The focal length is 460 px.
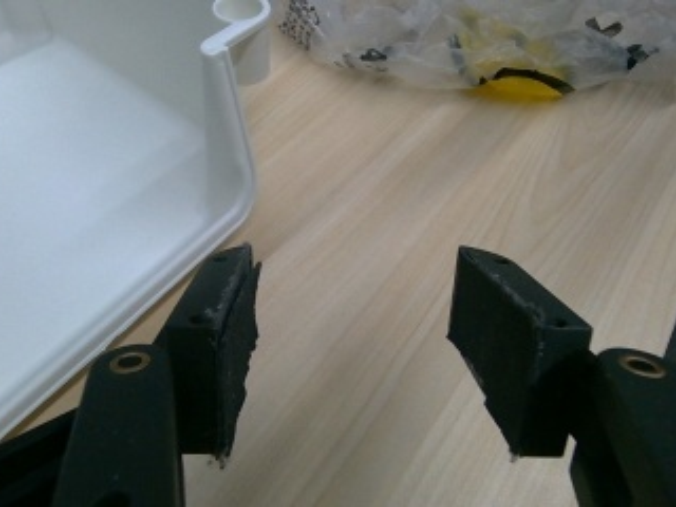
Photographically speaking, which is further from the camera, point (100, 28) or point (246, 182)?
point (100, 28)

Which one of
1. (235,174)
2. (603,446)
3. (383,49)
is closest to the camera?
(603,446)

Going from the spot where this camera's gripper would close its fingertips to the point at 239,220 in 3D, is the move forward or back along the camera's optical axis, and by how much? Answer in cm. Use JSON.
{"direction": "forward", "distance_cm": 6.0}

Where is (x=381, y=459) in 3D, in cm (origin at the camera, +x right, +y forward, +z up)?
(1.5, 15.8, -7.1)

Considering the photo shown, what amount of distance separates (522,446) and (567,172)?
0.193m

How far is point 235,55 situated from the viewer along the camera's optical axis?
14.4 cm

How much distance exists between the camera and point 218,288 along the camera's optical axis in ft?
0.271

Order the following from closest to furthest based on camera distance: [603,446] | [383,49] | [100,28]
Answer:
[603,446] → [100,28] → [383,49]

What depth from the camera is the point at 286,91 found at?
0.813 feet

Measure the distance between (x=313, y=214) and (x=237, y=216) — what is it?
45mm

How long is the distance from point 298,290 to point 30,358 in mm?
103

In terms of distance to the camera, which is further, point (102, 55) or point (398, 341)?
point (102, 55)

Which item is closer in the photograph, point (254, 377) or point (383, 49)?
point (254, 377)

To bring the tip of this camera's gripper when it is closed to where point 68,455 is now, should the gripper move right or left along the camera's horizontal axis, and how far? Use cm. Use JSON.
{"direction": "left", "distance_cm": 3.4}

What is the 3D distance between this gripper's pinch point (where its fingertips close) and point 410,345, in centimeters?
7.6

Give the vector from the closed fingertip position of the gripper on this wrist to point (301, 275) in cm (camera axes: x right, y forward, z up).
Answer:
(-1.9, 7.7, -0.2)

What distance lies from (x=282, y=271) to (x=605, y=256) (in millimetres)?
145

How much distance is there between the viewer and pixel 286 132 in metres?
0.232

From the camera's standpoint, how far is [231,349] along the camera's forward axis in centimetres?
7.8

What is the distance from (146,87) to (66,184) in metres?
0.063

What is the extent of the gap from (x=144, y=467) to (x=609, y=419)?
0.197 feet

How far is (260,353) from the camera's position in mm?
172

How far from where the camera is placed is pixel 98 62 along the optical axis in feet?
0.781

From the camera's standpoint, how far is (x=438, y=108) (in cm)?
25.1

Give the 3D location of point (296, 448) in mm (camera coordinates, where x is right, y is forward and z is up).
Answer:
(-14, 157, -67)

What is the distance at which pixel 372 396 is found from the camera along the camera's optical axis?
0.553 feet

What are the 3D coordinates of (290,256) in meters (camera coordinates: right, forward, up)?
(-0.021, 0.195, -0.001)
